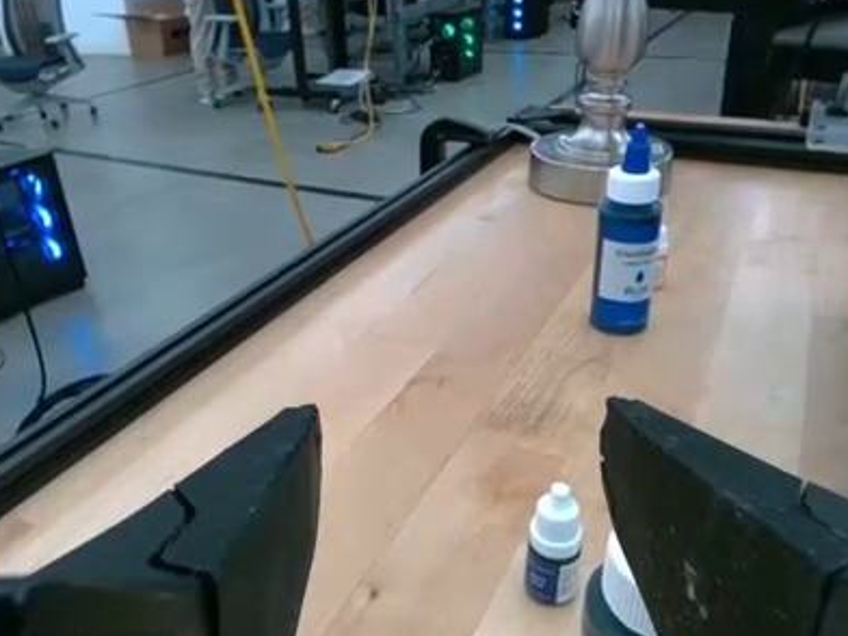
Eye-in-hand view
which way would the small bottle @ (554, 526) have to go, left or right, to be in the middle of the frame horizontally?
Left.
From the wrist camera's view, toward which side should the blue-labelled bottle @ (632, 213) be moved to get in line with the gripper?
Left.
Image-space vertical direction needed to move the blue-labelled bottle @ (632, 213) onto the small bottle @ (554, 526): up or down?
Down.
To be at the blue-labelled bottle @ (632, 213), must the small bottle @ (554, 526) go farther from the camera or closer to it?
Farther.
